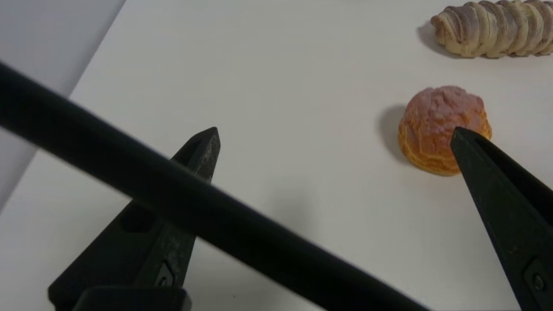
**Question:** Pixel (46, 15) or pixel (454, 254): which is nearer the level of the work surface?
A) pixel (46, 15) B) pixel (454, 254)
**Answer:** B

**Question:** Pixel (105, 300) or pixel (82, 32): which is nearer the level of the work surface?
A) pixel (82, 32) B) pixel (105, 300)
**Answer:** A

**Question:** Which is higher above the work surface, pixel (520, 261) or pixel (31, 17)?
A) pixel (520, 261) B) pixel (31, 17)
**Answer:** A

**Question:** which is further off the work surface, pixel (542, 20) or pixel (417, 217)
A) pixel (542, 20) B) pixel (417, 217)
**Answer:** A

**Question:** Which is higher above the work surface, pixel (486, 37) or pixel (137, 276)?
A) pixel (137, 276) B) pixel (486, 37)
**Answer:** A

